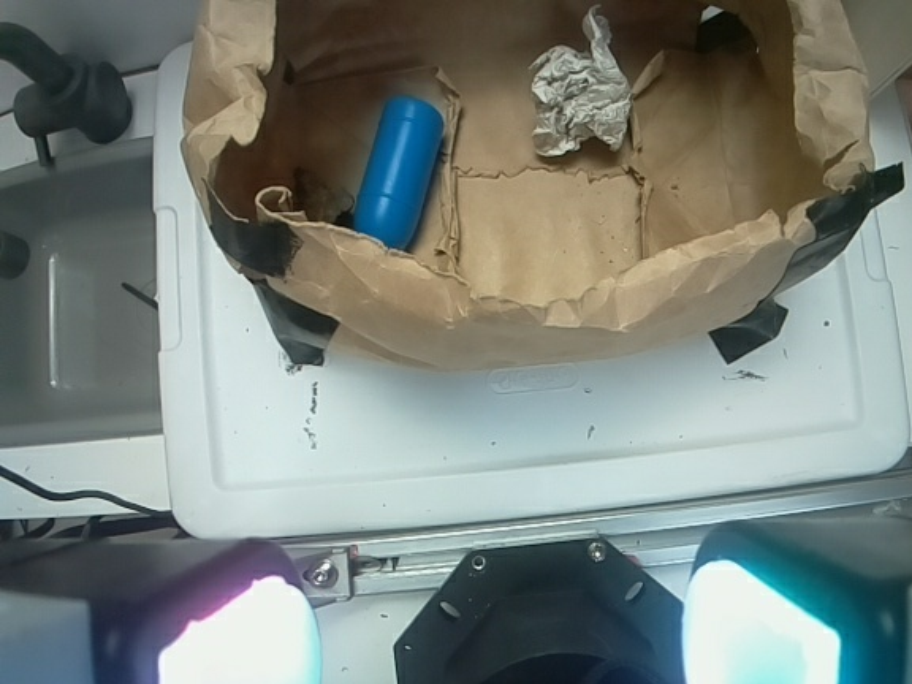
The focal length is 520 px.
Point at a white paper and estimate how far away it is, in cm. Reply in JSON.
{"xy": [578, 97], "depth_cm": 26.5}
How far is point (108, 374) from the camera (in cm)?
29.0
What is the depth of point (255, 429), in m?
0.282
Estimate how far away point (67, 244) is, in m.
0.295
